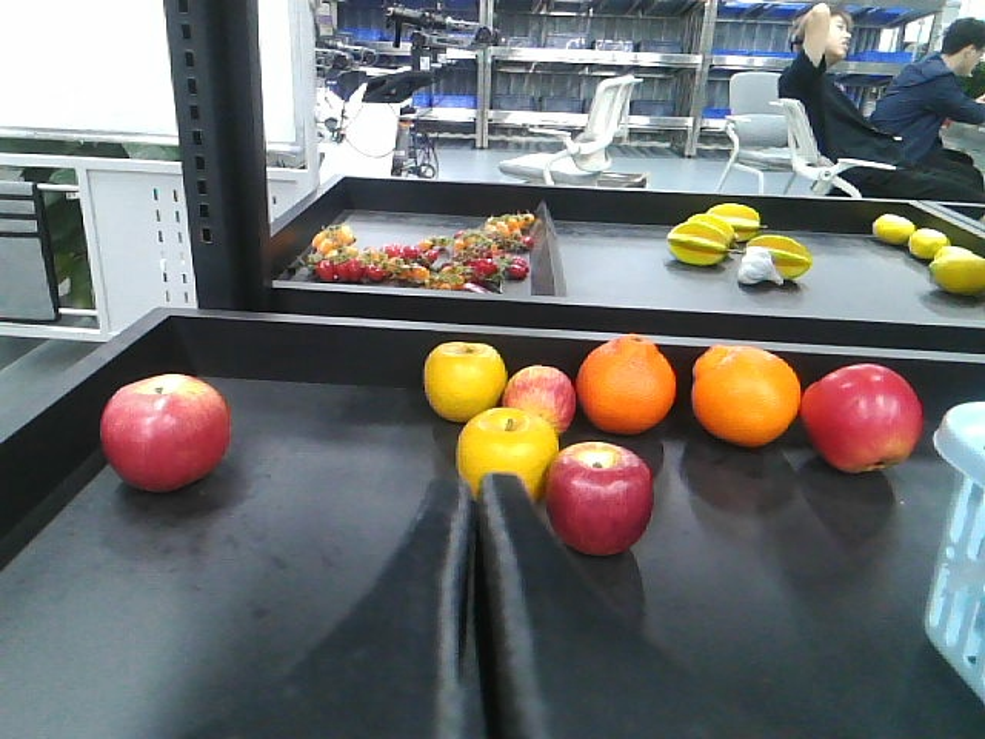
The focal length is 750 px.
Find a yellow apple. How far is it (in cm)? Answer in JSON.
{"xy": [507, 447], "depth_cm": 58.2}
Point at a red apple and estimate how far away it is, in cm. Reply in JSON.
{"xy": [599, 496], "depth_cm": 53.5}
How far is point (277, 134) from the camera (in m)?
1.43
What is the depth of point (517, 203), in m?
1.53
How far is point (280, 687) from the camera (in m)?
0.07
